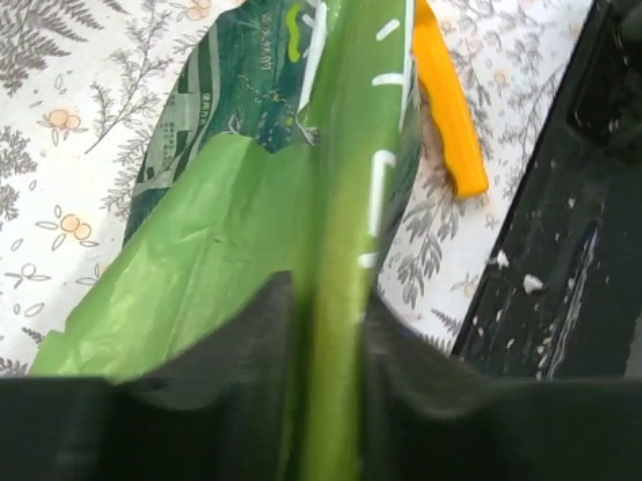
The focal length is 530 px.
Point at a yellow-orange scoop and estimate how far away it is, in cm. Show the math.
Position in the image: (438, 76)
Endpoints: (429, 98), (460, 89)
Span in pixels = √((460 - 429)² + (98 - 89)²) = 32 px
Real span ≈ 2.0 cm
Distance = focal length × real span / span in pixels = 530 × 2.0 / 32 = 33.1 cm
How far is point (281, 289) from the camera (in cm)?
12.7
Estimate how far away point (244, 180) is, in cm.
17.4
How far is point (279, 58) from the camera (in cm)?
20.7
